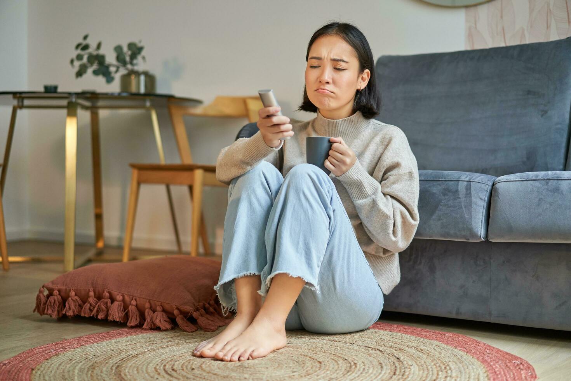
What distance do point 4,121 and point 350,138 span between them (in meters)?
2.73

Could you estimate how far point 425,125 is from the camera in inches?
79.7

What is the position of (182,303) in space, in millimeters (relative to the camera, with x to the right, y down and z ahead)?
(-268, 294, 1525)

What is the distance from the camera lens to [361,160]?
1.47 m

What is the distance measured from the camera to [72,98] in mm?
2547

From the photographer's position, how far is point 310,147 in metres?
1.29

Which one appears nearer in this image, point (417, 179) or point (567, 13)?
point (417, 179)

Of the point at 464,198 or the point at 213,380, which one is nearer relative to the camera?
the point at 213,380

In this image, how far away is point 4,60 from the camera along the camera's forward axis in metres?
3.54

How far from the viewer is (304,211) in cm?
121

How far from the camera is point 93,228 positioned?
3488 mm

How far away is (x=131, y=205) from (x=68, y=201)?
0.28 meters

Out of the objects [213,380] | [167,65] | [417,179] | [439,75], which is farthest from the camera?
[167,65]

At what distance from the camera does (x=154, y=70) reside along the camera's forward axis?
325cm

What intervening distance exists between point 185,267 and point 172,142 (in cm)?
159

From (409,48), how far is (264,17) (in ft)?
2.59

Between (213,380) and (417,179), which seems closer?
(213,380)

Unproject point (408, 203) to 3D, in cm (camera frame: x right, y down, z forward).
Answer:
(29, 3, 138)

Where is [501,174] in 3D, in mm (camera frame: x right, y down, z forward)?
(684, -50, 1853)

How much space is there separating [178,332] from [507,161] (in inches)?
45.0

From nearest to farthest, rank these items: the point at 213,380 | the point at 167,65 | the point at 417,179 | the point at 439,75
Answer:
1. the point at 213,380
2. the point at 417,179
3. the point at 439,75
4. the point at 167,65

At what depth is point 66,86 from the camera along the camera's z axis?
11.7 ft

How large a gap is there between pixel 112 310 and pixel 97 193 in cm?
171
